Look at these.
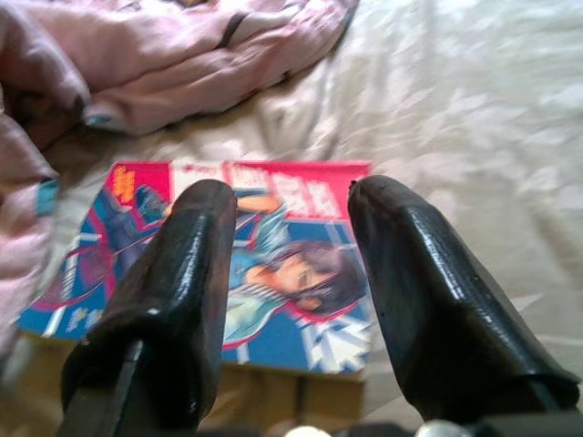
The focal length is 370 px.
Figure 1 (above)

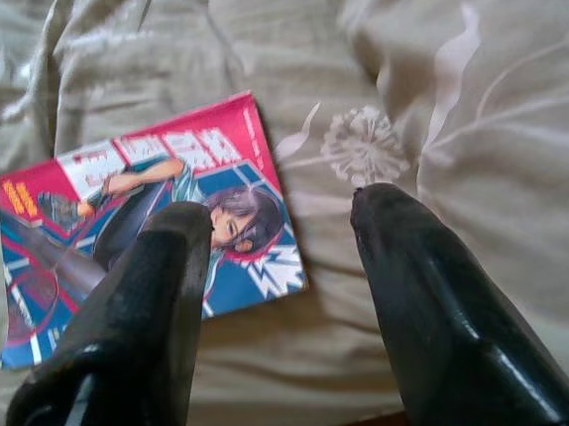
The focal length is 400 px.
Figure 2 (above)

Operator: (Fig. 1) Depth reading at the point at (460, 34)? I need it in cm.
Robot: Maybe 37.0 cm.
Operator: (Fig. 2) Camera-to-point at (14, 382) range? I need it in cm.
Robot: Looks like 27.6 cm.
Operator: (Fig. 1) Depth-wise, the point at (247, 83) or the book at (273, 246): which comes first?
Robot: the book at (273, 246)
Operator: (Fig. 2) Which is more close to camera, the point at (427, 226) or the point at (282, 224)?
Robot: The point at (427, 226) is in front.
